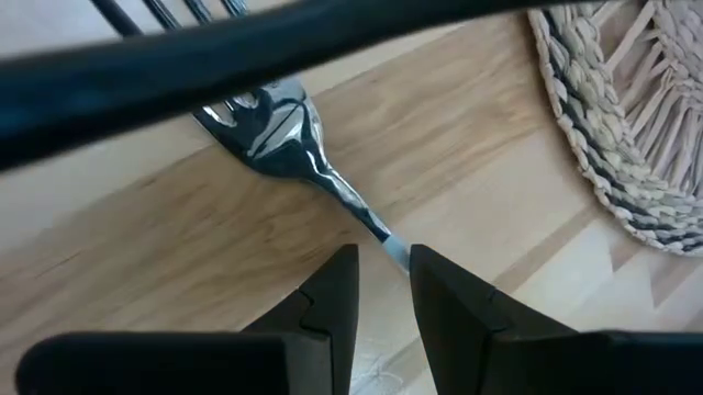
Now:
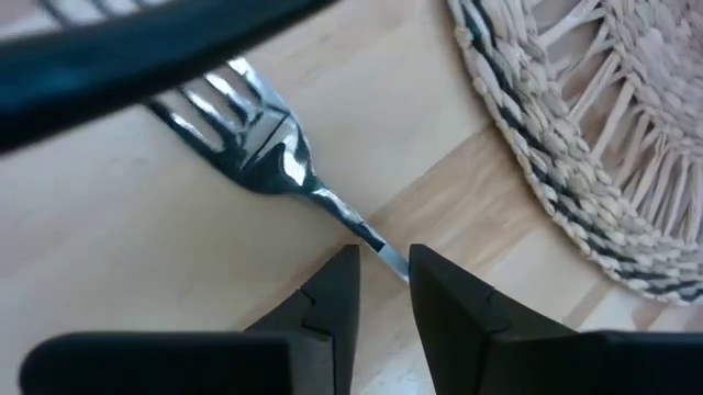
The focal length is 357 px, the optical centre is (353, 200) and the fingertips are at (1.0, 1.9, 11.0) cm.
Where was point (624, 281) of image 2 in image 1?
[612, 208]
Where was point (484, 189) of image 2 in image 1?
[498, 72]
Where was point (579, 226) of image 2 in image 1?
[582, 137]
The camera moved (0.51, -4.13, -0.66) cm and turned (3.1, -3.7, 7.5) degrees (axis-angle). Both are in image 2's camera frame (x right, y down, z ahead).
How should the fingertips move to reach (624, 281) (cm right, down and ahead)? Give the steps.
Match in image 1: (612, 208)
Lens distortion: small
Without the rotation = (612, 208) rotated by (-3.1, 3.7, -7.5) degrees = (649, 191)
Disparity in y = 191 − 281 = -90 px
Pixels from centre = 191 − 200 = -9 px
Depth = (focal length × move down − pixels from centre × move ahead) ÷ disparity = (357 × (-4.13) − (-9) × (-0.66)) ÷ (-90) = (-1474.41 − 5.94) ÷ (-90) = -1480.35 ÷ (-90) = 16.4 cm
Right of the camera ≈ 12.6 cm
Down from the camera ≈ 3.8 cm
From the fingertips = (right, down, depth) − fingertips = (12.6, 3.8, 16.4) − (1.0, 1.9, 11.0) = (11.6, 1.9, 5.4) cm
Between the fingers? no
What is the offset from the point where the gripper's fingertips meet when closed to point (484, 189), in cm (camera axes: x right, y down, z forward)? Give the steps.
Match in image 1: (498, 72)
Lens distortion: small
Without the rotation = (498, 72) rotated by (-3.1, 3.7, -7.5) degrees = (505, 71)
Disparity in y = 71 − 189 = -118 px
Pixels from centre = 71 − 200 = -129 px
Depth = (focal length × move down − pixels from centre × move ahead) ÷ disparity = (357 × (-4.13) − (-129) × (-0.66)) ÷ (-118) = (-1474.41 − 85.14) ÷ (-118) = -1559.55 ÷ (-118) = 13.2 cm
Right of the camera = (x − centre x) × depth ÷ focal length = (484 − 353) × 13.2 ÷ 357 = 4.8 cm
Down from the camera = (y − centre y) × depth ÷ focal length = (189 − 200) × 13.2 ÷ 357 = -0.4 cm
From the fingertips = (right, down, depth) − fingertips = (4.8, -0.4, 13.2) − (1.0, 1.9, 11.0) = (3.8, -2.3, 2.2) cm
Between the fingers? no
